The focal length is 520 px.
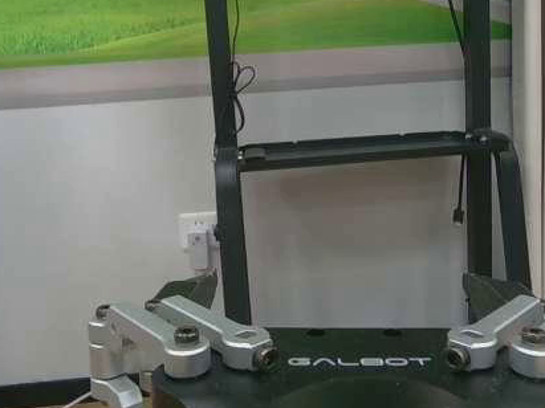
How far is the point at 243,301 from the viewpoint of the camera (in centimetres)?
92.6

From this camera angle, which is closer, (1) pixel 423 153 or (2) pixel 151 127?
(1) pixel 423 153

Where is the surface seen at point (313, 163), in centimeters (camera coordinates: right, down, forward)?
(7.1, -6.9, 87.4)

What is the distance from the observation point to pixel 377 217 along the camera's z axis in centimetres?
120.5

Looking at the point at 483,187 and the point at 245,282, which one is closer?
the point at 245,282

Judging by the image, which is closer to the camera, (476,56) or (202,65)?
(476,56)

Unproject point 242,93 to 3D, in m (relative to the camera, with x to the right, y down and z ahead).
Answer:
(-0.065, -0.243, 1.134)

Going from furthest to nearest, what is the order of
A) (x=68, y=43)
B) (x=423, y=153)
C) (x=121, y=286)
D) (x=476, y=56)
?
(x=121, y=286) > (x=68, y=43) > (x=476, y=56) > (x=423, y=153)

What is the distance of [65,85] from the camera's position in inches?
44.40

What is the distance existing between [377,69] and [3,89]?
0.803 meters

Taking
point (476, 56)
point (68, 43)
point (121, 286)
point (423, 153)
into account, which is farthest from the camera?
point (121, 286)

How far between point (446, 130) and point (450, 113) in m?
0.040

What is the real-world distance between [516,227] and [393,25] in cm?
50.3

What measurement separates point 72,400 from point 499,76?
1.237m

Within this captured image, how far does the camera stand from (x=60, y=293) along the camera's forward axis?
123.9cm

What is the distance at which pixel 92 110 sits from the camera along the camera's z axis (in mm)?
1141

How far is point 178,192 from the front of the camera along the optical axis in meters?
1.185

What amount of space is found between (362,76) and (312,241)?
1.302 feet

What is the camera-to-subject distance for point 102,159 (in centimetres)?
116.7

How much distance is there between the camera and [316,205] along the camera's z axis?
1.197 meters

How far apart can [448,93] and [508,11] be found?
8.79 inches

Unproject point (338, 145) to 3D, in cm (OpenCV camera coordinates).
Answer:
(13.4, -11.8, 102.8)

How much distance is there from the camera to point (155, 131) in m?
1.153
